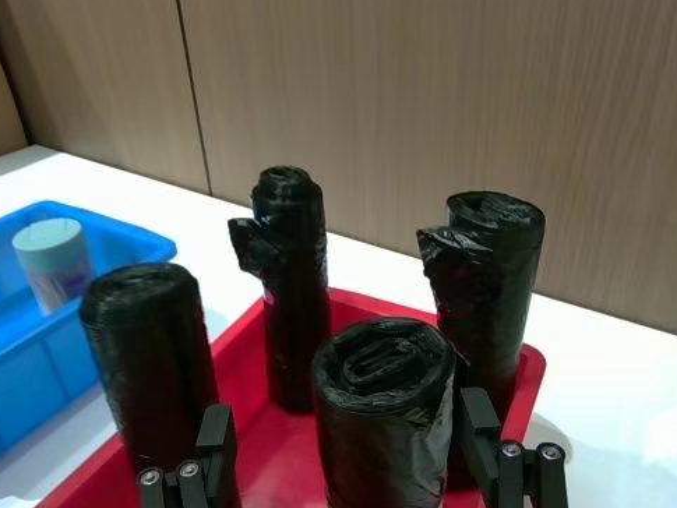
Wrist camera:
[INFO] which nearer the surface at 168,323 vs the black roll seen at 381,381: black roll seen at 381,381
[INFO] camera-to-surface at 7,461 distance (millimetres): 342
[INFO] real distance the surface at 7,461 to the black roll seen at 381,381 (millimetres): 294
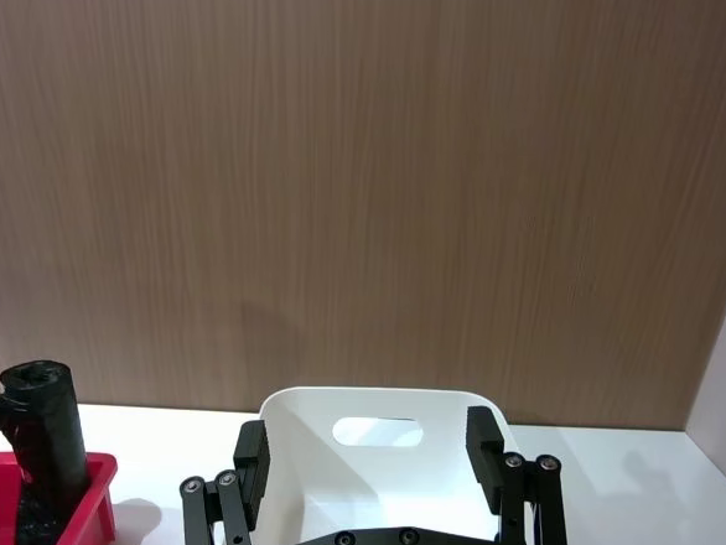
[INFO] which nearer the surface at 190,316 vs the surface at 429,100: surface at 429,100
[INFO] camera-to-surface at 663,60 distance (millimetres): 414
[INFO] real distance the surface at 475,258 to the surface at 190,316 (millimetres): 305
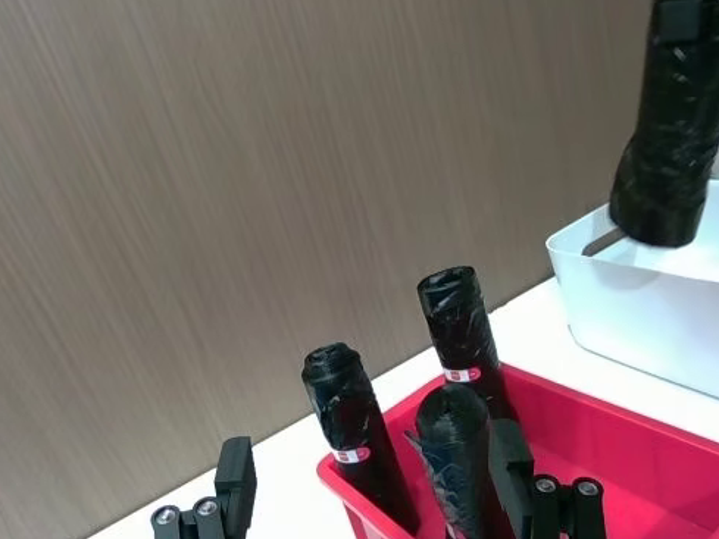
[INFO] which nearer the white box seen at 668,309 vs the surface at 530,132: white box seen at 668,309
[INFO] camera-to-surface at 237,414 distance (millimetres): 587
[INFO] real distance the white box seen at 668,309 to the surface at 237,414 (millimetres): 407
